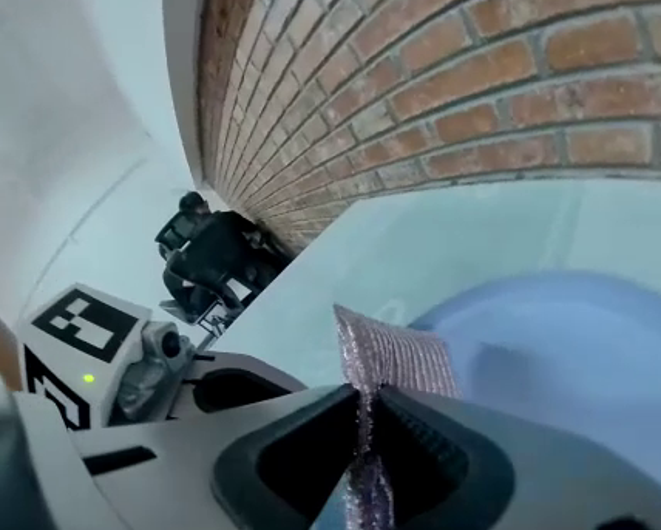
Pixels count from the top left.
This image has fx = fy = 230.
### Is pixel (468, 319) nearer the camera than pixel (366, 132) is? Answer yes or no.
yes

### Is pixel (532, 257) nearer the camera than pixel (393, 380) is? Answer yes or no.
no

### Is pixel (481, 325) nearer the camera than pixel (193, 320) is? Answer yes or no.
yes

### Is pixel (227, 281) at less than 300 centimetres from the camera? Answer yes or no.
yes

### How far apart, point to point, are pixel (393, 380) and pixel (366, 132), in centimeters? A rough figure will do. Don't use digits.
forty-six centimetres

